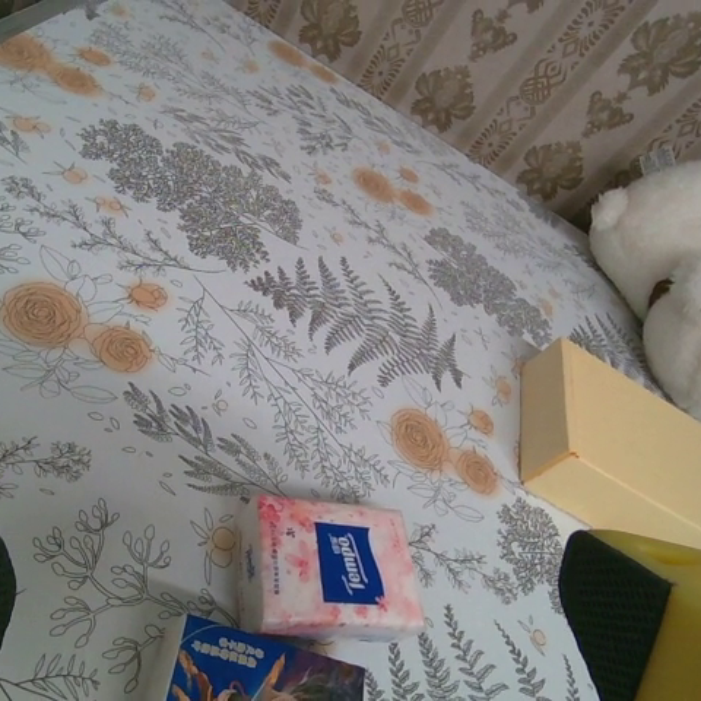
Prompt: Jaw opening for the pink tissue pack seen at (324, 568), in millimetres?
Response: Around 53 millimetres across.

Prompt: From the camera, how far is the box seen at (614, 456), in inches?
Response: I'd estimate 13.0 inches.

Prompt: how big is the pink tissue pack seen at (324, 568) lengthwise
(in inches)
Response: About 3.0 inches.

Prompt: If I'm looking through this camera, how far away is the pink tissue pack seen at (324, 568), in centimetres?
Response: 22.9 centimetres.

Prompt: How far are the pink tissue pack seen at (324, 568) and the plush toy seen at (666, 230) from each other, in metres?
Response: Around 0.449 metres, point to point.

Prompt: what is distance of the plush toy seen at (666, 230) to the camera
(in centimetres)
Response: That's 48.4 centimetres.

